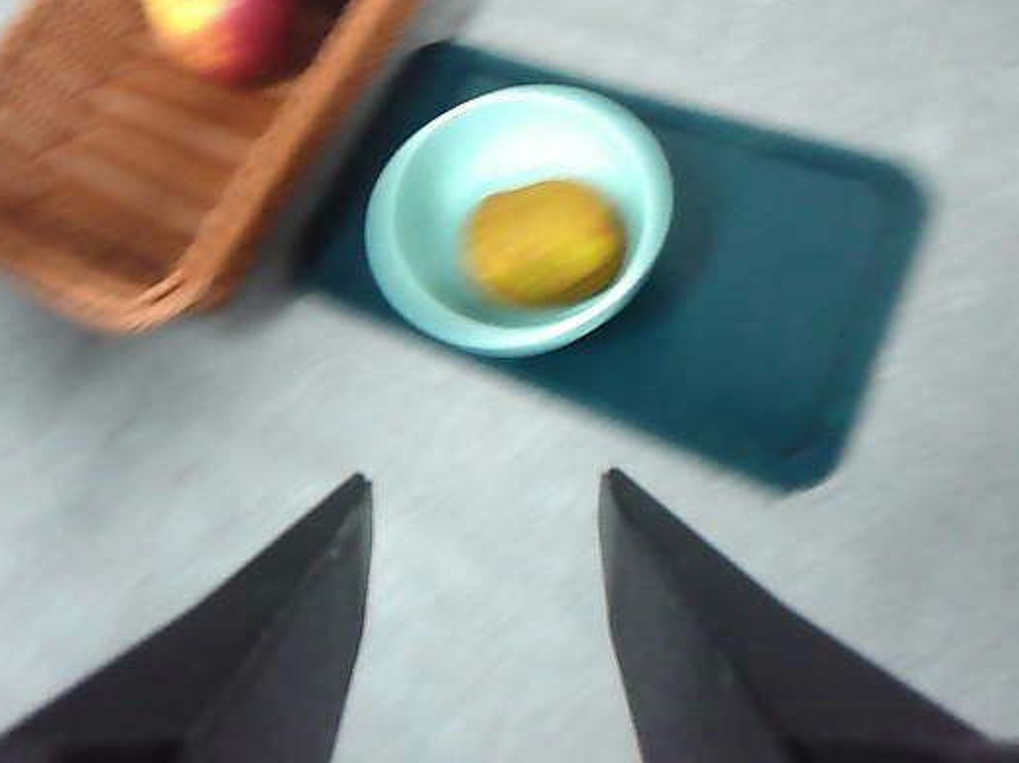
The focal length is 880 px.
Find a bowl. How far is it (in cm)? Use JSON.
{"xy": [506, 142], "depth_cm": 40.9}
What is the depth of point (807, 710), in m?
0.069
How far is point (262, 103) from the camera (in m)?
0.480
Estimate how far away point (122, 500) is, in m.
0.410
